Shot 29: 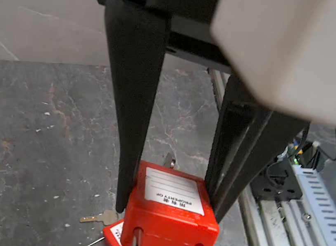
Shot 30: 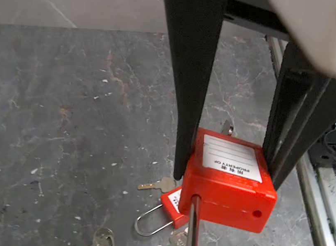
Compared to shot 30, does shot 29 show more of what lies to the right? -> yes
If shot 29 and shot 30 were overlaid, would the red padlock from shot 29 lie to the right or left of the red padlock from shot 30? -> left
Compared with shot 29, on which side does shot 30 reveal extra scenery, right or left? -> left
